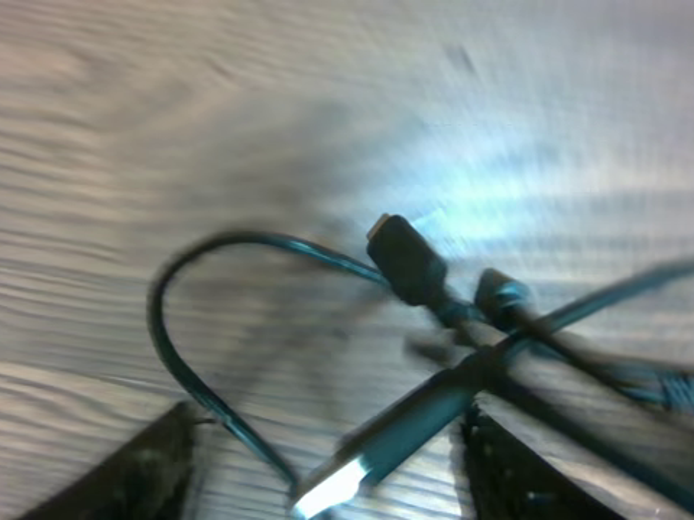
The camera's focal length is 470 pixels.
Give me the range from the camera to the surface at (175, 153). [centimetres] Digits only.
17.9
From this vantage point, how far off is the surface at (301, 142) (centimetres)? Digits only.
18.1
what is distance of the surface at (249, 493) to the camera
[centimetres] Digits only.
18.2
How much distance separates the camera from the surface at (132, 425) (centimetres)? Digits only.
18.0
Say the depth of the surface at (279, 328). [centimetres] Digits only.
18.2
Camera distance of the surface at (149, 33) (centimetres)? Digits only.
17.8
Estimate depth: the surface at (96, 370). [centimetres] Digits only.
18.0
